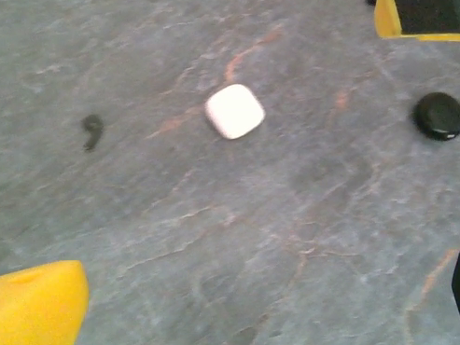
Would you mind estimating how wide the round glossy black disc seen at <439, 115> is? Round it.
0.05 meters, roughly.
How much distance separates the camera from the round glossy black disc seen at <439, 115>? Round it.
0.35 meters, roughly.
